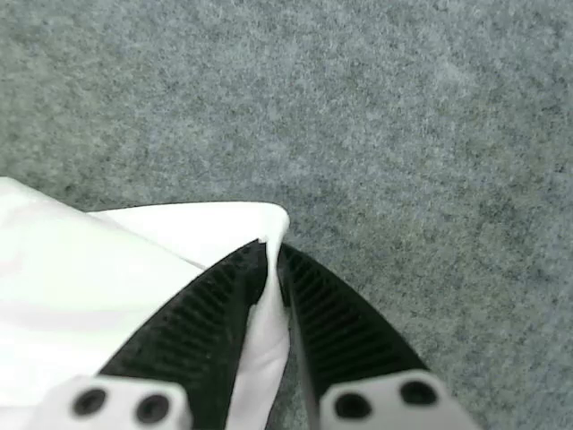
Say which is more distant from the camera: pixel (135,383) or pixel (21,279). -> pixel (21,279)
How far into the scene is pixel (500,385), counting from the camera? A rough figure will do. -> Looks like 0.17 m.
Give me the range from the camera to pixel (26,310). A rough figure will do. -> That's 0.14 m.
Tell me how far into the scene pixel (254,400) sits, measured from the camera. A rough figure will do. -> Roughly 0.15 m from the viewpoint.
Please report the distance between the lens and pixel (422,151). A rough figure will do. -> 0.16 m from the camera.
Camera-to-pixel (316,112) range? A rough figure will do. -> 0.15 m from the camera.
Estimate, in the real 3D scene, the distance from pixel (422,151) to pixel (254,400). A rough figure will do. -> Looks like 0.11 m.
